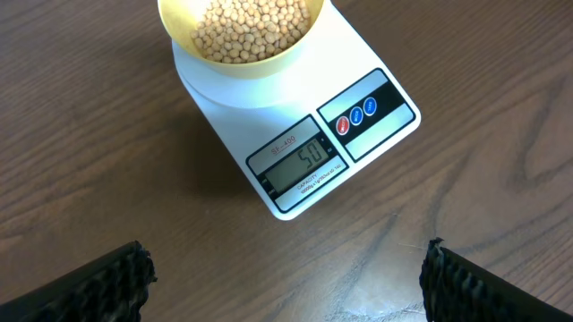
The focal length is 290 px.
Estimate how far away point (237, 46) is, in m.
0.22
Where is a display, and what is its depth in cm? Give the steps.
Position in the image: (301, 162)
Endpoints: (271, 183), (322, 147)
Size in the image = sqrt((322 - 271)^2 + (183 - 147)^2) = 62 px
Real size: about 5.1 cm
Distance from the camera = focal length * real size / size in the image = 290 * 5.1 / 62 = 23.9 cm
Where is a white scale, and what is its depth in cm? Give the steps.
Position in the image: (307, 121)
Endpoints: (221, 139), (362, 40)
Size in the image = sqrt((362 - 221)^2 + (139 - 40)^2) = 172 px
Real size: about 15.0 cm
Distance from the camera = focal length * real size / size in the image = 290 * 15.0 / 172 = 25.3 cm
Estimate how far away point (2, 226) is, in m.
0.26
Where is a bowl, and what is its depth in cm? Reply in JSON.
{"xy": [182, 12], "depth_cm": 21.3}
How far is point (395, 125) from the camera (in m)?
0.25
